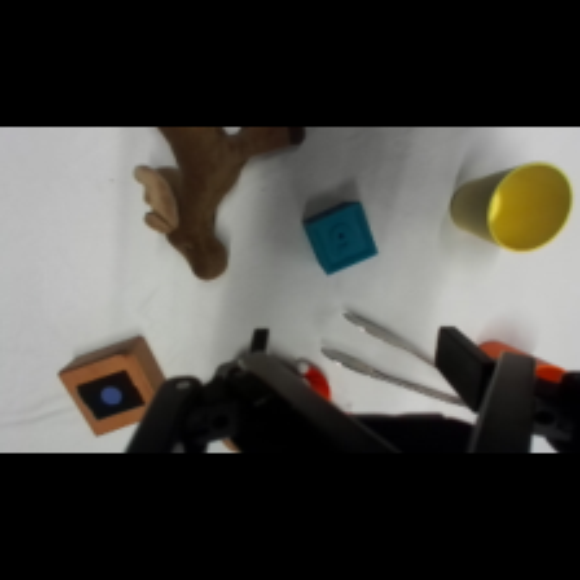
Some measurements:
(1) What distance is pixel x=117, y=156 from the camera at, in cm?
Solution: Pixel x=117, y=156 sits about 32.4 centimeters away.
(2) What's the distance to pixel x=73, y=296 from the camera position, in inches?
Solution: Estimated at 14.1 inches.
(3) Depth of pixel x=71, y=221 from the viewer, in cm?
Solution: It's 33.7 centimeters away.
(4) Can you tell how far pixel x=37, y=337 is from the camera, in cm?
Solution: That's 36.6 centimeters.
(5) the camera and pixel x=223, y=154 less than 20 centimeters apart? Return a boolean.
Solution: false
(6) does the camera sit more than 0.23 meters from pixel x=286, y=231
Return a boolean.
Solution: true
